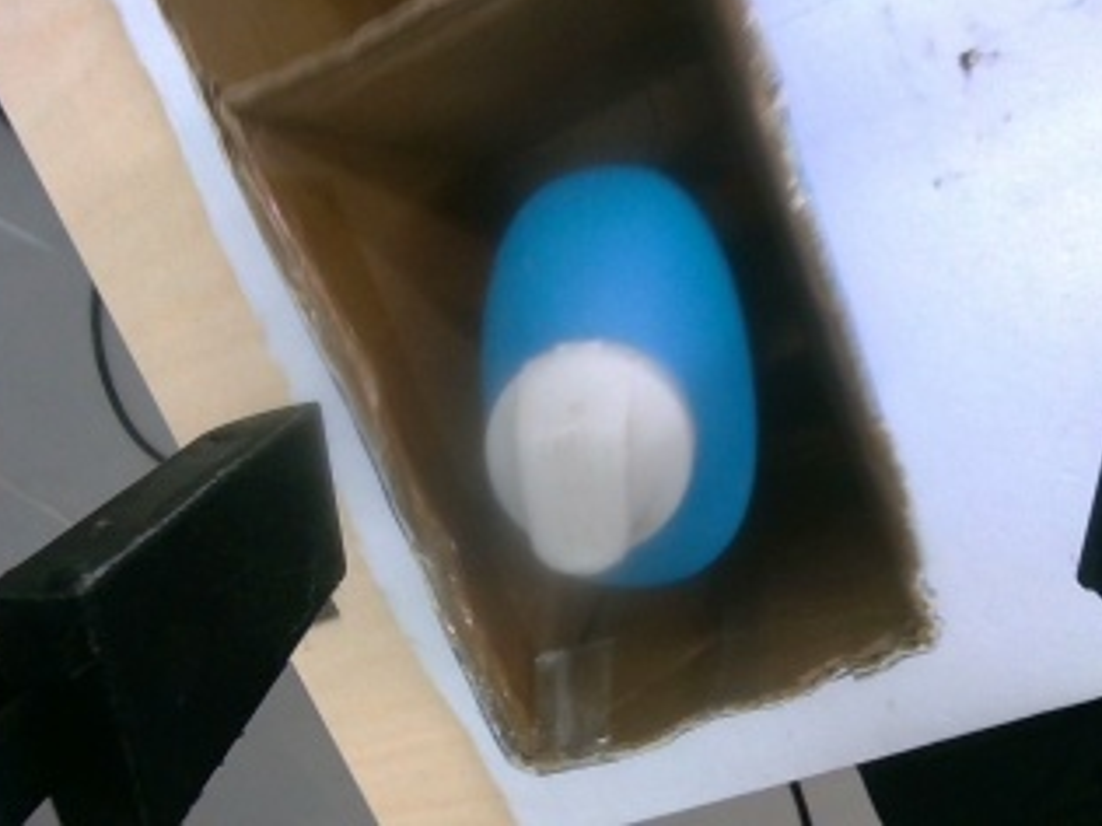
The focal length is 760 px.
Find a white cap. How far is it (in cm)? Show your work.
Pixel: (589, 456)
Edges: (526, 362), (652, 530)
Span in pixels = sqrt((652 - 526)^2 + (530 - 362)^2) = 210 px
Real span: about 3.2 cm
Depth = focal length * real span / span in pixels = 760 * 3.2 / 210 = 11.6 cm
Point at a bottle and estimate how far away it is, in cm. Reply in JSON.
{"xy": [620, 383], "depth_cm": 11.2}
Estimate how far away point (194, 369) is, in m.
0.362
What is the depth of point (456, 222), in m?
0.240
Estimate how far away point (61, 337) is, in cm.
111.5
